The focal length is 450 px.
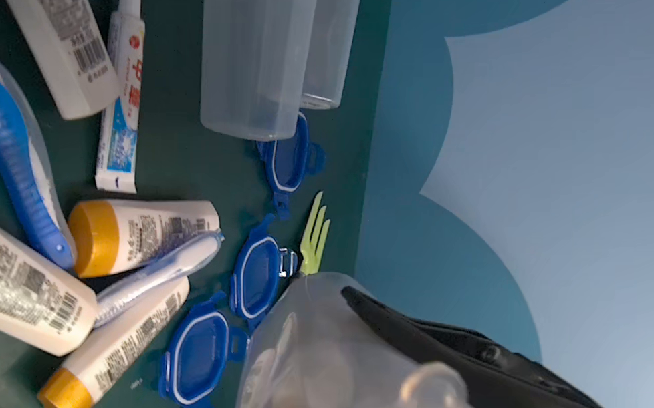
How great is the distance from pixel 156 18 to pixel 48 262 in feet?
0.51

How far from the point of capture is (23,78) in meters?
0.22

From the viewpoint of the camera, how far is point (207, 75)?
33.3 cm

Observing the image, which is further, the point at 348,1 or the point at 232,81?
the point at 348,1

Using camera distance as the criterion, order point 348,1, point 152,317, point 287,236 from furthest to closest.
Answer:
1. point 287,236
2. point 348,1
3. point 152,317

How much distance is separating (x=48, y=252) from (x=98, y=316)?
48mm

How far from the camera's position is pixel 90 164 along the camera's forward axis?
0.26m

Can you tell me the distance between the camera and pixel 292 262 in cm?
50.8

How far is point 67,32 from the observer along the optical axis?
21.5cm

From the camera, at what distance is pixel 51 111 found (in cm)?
23.2

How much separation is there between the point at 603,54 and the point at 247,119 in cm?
52.3

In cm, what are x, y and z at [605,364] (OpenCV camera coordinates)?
(41.1, 22.9, 68.2)

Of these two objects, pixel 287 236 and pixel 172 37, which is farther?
pixel 287 236

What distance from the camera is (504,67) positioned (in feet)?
2.25

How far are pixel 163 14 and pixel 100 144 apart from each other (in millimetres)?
92

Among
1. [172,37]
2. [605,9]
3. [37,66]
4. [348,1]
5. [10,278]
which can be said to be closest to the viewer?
[10,278]

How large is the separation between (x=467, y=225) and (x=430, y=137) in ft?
0.46

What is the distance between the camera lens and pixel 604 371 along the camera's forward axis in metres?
0.68

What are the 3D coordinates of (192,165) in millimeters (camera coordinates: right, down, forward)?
(-104, -24, 342)

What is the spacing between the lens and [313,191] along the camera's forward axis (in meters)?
0.56

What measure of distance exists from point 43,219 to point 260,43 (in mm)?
179

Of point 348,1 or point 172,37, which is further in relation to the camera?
point 348,1

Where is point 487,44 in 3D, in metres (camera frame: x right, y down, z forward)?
(0.214, -0.196, 0.691)
